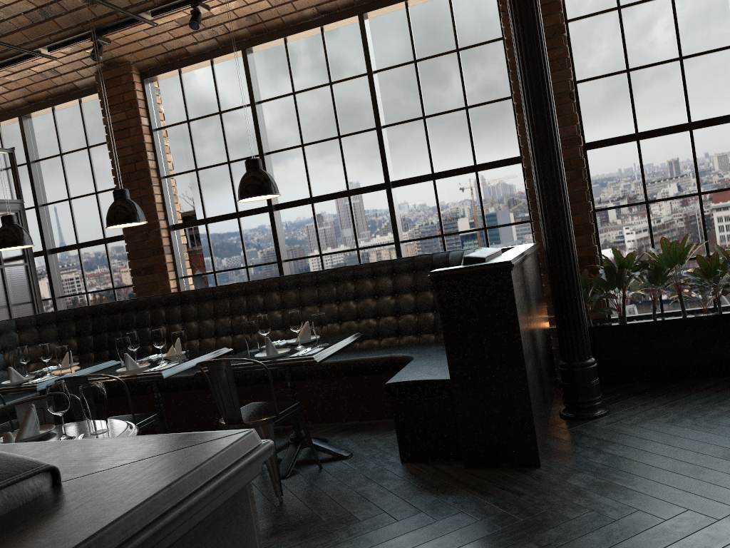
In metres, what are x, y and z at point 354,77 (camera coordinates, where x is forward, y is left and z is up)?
(5.87, 0.10, 1.82)

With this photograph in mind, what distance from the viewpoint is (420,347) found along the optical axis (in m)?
4.88

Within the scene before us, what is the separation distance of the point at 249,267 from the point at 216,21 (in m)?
2.36

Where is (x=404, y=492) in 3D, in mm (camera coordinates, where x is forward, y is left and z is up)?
(3439, -215, -1189)

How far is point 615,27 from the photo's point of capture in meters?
5.12

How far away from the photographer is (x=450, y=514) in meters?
3.08

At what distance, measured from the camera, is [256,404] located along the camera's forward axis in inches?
161

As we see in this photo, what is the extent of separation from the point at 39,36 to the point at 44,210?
8.19ft

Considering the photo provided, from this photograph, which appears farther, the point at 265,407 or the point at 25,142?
the point at 25,142

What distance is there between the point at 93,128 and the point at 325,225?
2.94 meters

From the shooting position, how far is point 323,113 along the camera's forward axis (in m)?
6.02

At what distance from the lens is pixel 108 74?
258 inches

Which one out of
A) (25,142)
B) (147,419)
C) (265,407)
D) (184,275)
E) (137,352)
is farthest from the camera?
(25,142)

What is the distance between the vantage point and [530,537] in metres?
2.73

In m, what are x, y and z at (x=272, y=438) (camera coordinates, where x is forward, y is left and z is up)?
(3.67, 0.54, -0.95)

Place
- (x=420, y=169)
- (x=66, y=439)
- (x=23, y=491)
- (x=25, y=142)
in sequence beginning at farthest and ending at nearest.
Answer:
(x=25, y=142), (x=420, y=169), (x=66, y=439), (x=23, y=491)

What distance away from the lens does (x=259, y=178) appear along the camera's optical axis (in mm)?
4097

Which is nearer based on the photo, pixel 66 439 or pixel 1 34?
pixel 66 439

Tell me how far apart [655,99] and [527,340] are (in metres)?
2.63

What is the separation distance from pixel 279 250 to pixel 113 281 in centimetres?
214

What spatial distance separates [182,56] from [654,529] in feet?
19.1

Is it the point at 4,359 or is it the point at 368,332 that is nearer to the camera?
the point at 368,332

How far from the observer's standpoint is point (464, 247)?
18.7 ft
